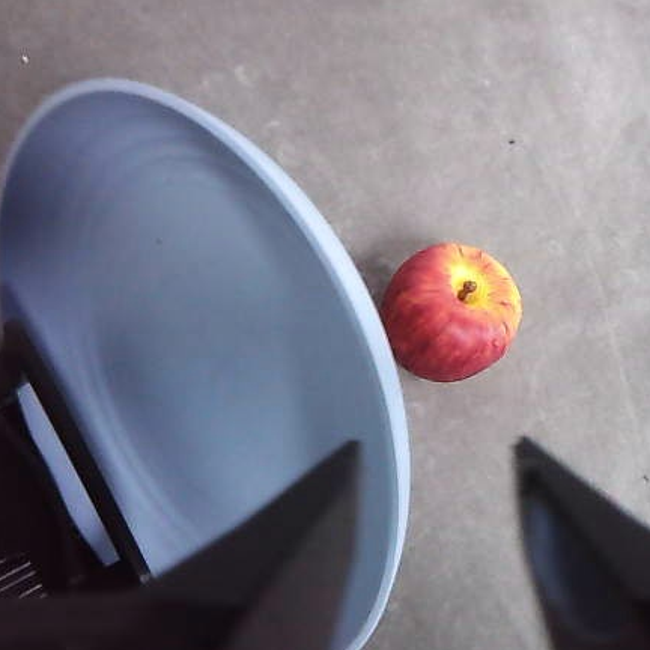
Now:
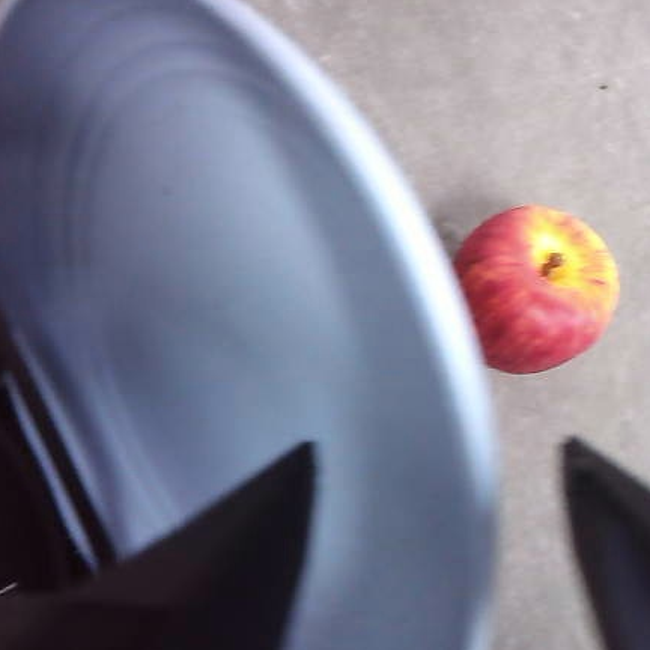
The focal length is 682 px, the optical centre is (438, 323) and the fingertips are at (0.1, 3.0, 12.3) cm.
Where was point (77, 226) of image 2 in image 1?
[82, 270]
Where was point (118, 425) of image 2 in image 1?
[113, 429]
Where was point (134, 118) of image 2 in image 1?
[128, 189]
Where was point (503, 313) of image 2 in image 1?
[427, 331]
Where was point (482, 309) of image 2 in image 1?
[410, 328]
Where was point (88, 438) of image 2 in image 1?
[87, 440]
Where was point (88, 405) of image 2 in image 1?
[86, 414]
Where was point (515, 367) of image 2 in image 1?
[440, 376]
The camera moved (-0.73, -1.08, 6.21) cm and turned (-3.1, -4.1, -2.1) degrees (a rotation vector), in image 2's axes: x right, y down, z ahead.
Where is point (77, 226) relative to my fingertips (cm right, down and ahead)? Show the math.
Match in image 1: (82, 270)
Lens distortion: small
Corrected for the turn = (82, 270) rotated by (3.1, 4.1, 2.1) degrees = (143, 223)
Parallax in x = 143 − 77 = 66 px
Pixels from centre = 143 − 438 = -295 px
Depth = (focal length × move right − pixels from centre × move ahead) / parallax = (682 × (-0.73) − (-295) × 6.21) / 66 = (-497.86 − (-1831.95)) / 66 = 1334.09 / 66 = 20.2 cm
Right of the camera = (x − centre x) × depth / focal length = (77 − 438) × 20.2 / 682 = -10.7 cm
Down from the camera = (y − centre y) × depth / focal length = (226 − 323) × 20.2 / 682 = -2.9 cm
From the fingertips = (right, down, depth) − fingertips = (-10.7, -2.9, 20.2) − (0.1, 3.0, 12.3) = (-10.8, -5.9, 7.9) cm
Between the fingers? no
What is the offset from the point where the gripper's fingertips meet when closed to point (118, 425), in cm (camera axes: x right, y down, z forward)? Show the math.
Match in image 1: (113, 429)
Lens distortion: small
Corrected for the turn = (113, 429) rotated by (3.1, 4.1, 2.1) degrees = (170, 378)
Parallax in x = 170 − 118 = 52 px
Pixels from centre = 170 − 438 = -268 px
Depth = (focal length × move right − pixels from centre × move ahead) / parallax = (682 × (-0.73) − (-268) × 6.21) / 52 = (-497.86 − (-1664.28)) / 52 = 1166.42 / 52 = 22.4 cm
Right of the camera = (x − centre x) × depth / focal length = (118 − 438) × 22.4 / 682 = -10.5 cm
Down from the camera = (y − centre y) × depth / focal length = (425 − 323) × 22.4 / 682 = 3.4 cm
From the fingertips = (right, down, depth) − fingertips = (-10.5, 3.4, 22.4) − (0.1, 3.0, 12.3) = (-10.6, 0.4, 10.1) cm
Between the fingers? no
